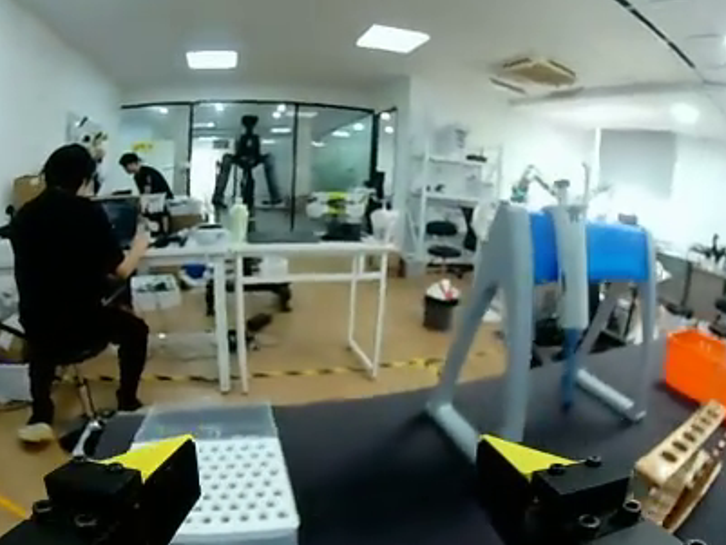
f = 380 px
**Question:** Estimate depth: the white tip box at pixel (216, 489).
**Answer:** The white tip box at pixel (216, 489) sits about 23.1 cm away.

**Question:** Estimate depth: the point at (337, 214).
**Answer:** The point at (337, 214) sits about 212.1 cm away.

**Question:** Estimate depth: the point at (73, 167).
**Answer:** The point at (73, 167) sits about 109.0 cm away.

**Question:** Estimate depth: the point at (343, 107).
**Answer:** The point at (343, 107) sits about 567.0 cm away.

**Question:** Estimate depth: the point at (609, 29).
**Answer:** The point at (609, 29) sits about 219.8 cm away.

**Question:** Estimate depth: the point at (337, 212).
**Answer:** The point at (337, 212) sits about 209.0 cm away.

